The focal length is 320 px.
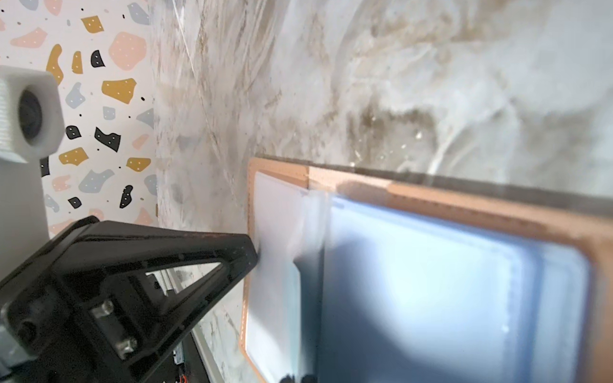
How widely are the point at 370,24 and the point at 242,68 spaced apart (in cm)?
10.5

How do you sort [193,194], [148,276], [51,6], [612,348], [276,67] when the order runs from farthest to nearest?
[51,6] → [193,194] → [148,276] → [276,67] → [612,348]

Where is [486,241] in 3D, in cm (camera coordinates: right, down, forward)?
(3.5, 0.9, 6.2)

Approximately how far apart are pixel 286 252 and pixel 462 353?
0.08 meters

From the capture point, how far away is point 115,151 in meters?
0.58

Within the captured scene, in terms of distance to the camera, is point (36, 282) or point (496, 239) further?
point (36, 282)

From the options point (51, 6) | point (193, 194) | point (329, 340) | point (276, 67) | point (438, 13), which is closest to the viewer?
point (438, 13)

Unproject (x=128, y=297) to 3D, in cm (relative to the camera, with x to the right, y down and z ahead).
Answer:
(-8.3, 4.7, 14.5)

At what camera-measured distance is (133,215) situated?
612 mm

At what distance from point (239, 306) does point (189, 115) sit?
0.601 ft

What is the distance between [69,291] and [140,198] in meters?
0.54

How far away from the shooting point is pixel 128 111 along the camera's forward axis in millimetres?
579

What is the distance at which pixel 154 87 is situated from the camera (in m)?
0.50

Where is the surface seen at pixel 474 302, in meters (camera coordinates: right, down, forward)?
(0.033, 0.021, 0.064)

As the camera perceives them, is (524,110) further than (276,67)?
No

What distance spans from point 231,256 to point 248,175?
0.04 m

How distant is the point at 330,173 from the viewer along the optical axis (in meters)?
0.11

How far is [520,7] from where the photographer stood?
0.06m

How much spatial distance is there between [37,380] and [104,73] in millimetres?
566

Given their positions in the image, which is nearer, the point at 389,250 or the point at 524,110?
the point at 524,110

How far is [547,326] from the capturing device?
5.4 centimetres

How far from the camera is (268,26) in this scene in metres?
0.15

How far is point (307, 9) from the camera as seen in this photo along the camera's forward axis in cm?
12.4
